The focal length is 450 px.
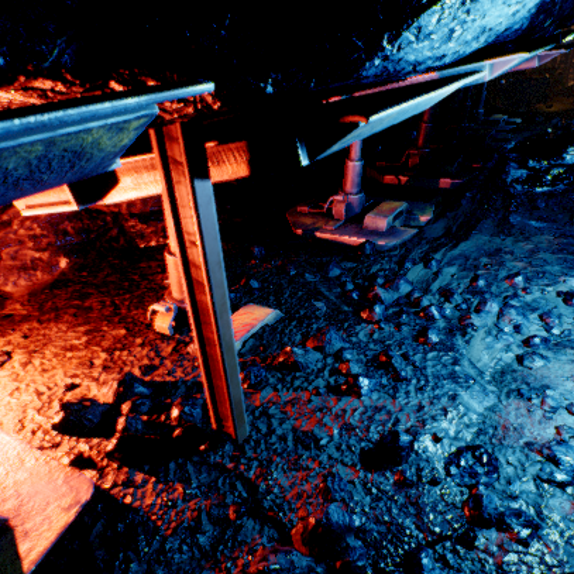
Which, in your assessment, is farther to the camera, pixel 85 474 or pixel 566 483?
pixel 85 474

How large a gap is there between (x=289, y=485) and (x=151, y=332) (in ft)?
7.27

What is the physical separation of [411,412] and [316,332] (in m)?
1.29

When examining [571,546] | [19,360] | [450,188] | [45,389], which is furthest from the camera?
[450,188]

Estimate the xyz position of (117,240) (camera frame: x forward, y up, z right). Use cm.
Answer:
(635, 57, -216)

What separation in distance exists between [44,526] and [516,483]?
2739 millimetres

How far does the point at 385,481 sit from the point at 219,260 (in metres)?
1.68

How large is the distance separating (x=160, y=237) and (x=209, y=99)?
4828mm

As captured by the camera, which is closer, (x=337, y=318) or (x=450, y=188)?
(x=337, y=318)

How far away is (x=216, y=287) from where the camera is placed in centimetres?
246

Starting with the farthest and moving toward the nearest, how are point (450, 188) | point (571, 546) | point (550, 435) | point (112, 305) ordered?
point (450, 188)
point (112, 305)
point (550, 435)
point (571, 546)

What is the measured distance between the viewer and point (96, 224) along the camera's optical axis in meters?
6.06

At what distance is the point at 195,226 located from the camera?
2275 mm

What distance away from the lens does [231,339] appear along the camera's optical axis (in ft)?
8.82

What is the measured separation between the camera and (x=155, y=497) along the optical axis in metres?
2.74

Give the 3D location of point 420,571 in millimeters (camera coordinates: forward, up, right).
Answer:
(2142, -1477, 691)

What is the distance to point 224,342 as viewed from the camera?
264cm

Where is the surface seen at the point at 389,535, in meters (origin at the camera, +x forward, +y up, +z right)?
(2.39, -1.41, 0.58)

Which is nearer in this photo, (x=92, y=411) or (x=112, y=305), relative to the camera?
(x=92, y=411)

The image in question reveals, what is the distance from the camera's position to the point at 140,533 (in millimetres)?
2537

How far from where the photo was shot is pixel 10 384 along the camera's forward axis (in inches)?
157

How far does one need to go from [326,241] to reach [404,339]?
8.16 feet

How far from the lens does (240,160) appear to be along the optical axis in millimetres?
2246
